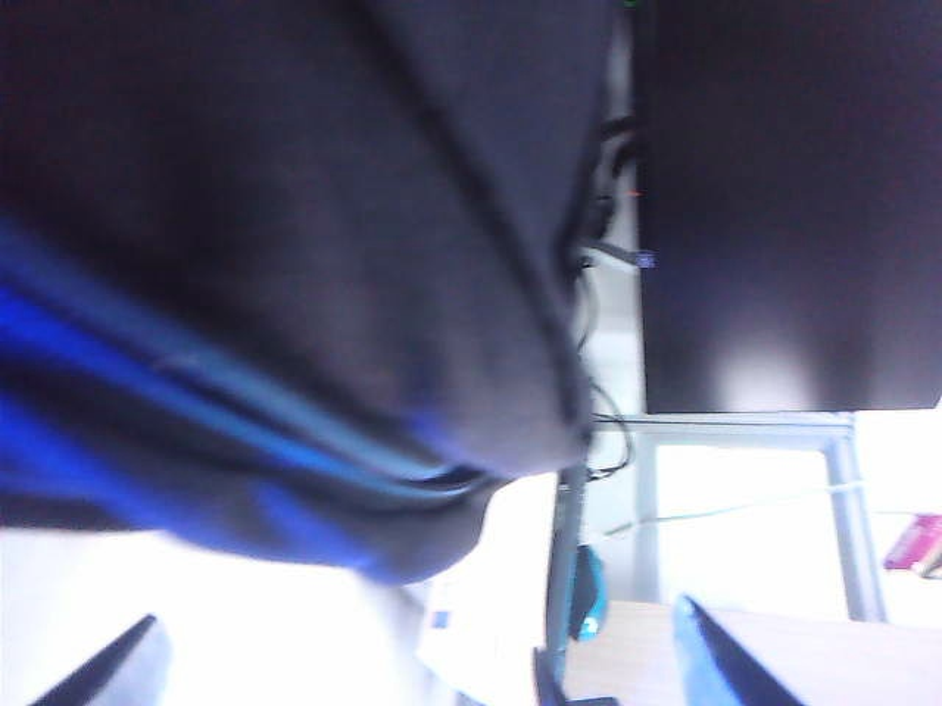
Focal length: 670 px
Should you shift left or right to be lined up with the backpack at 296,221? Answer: Left.
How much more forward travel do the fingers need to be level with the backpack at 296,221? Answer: Approx. 14 mm.
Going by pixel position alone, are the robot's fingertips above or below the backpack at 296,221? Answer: Below.
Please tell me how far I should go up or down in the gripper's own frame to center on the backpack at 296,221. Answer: Up 54 mm.
